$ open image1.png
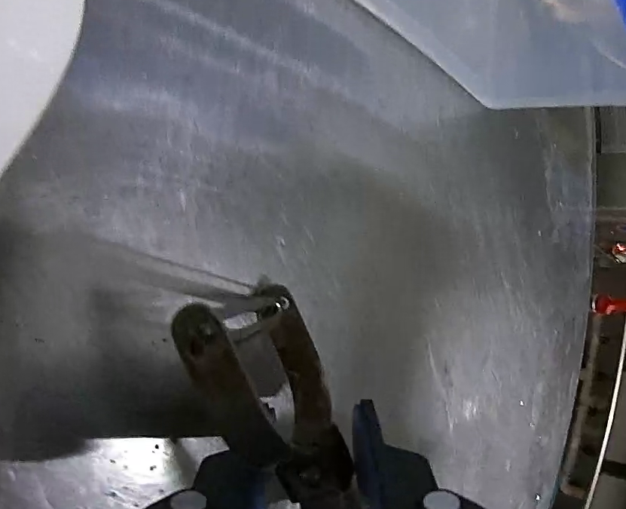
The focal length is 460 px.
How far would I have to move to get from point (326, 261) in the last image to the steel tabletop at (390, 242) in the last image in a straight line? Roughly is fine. Just about 4 cm.
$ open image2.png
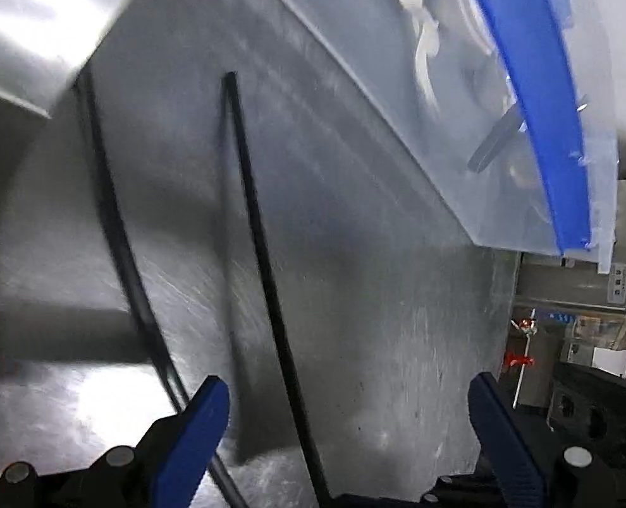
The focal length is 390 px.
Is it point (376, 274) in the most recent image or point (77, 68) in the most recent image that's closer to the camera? Point (77, 68) in the most recent image is closest.
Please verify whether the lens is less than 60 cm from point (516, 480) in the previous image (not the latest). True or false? True.
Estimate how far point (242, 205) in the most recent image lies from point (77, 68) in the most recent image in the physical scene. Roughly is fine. Estimated: 10 cm.
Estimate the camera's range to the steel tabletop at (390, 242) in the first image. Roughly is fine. About 19 cm from the camera.
